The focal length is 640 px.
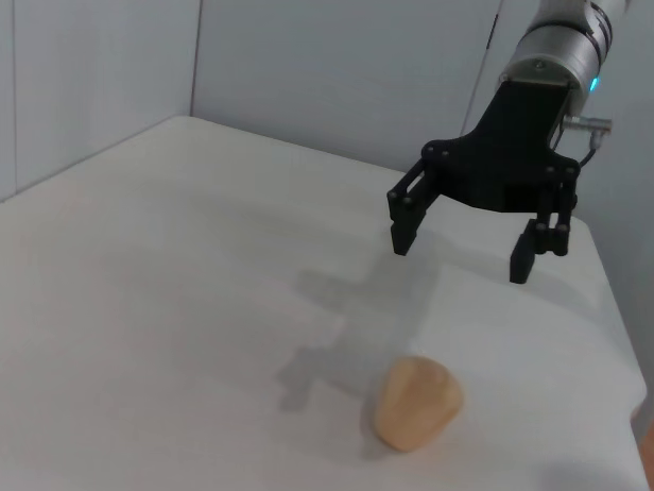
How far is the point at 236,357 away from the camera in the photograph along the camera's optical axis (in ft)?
1.533

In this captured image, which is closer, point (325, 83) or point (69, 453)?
point (69, 453)

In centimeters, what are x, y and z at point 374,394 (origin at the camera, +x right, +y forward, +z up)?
(3.4, 46.3, -10.7)

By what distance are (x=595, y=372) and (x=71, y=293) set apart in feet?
1.424

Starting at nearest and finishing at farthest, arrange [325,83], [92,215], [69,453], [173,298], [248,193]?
[69,453], [173,298], [92,215], [248,193], [325,83]

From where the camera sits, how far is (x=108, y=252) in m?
0.560

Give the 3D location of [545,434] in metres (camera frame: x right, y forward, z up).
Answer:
(0.156, 0.468, -0.135)

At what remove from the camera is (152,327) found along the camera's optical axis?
477 millimetres

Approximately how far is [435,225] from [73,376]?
1.555ft

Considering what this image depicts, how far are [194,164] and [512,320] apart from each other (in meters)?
0.416

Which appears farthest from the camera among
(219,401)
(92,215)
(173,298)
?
(92,215)

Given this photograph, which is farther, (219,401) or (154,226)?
(154,226)

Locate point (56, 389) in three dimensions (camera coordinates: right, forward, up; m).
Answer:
(-0.168, 0.401, -0.089)

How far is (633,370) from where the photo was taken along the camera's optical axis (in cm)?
57.5

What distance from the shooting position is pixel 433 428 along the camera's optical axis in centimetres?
43.6

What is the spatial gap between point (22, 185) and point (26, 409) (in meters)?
0.312

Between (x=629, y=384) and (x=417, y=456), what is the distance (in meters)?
0.240

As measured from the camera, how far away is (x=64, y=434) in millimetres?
370

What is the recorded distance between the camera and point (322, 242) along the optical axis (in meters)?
0.667

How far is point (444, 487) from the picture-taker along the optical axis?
1.308ft

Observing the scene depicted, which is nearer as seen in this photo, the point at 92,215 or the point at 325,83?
the point at 92,215

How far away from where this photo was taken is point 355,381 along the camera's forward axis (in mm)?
473

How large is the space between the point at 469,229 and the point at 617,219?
0.919ft
